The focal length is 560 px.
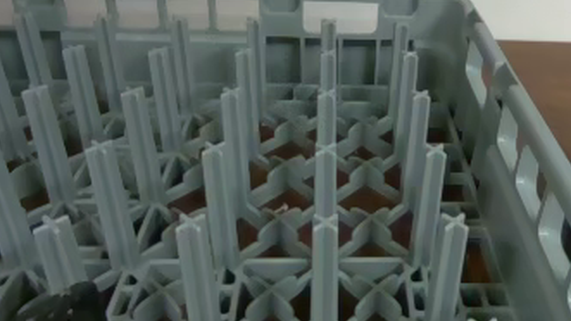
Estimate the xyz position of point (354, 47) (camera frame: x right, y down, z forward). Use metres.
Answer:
(0.057, -0.093, 0.454)

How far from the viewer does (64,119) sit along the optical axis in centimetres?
44.1

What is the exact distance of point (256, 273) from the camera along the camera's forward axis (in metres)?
0.318

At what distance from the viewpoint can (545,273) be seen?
0.796ft

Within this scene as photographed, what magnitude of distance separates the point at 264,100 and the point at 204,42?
0.229 feet

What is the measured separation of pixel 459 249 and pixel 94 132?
0.274m

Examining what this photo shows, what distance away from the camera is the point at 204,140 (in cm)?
42.6

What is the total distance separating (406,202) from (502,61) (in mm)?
108

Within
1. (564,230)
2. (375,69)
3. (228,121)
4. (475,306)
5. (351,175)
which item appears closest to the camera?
(564,230)

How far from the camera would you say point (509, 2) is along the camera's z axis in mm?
571

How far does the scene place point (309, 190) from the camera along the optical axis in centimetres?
37.3

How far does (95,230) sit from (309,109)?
0.602ft

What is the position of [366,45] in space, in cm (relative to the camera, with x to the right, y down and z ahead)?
(6.6, -9.4, 45.0)

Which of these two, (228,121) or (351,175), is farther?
(351,175)

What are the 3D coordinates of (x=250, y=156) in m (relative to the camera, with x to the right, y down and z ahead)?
(-0.022, -0.004, 0.403)

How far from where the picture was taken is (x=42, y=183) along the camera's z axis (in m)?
0.400

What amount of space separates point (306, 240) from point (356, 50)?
17.9cm

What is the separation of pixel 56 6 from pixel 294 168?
0.224 metres

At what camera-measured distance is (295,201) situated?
1.228 feet

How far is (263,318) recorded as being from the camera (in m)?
0.294

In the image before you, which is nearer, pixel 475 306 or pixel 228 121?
pixel 475 306

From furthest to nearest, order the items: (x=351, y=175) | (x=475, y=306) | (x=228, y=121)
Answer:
1. (x=351, y=175)
2. (x=228, y=121)
3. (x=475, y=306)

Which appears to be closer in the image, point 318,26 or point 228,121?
point 228,121
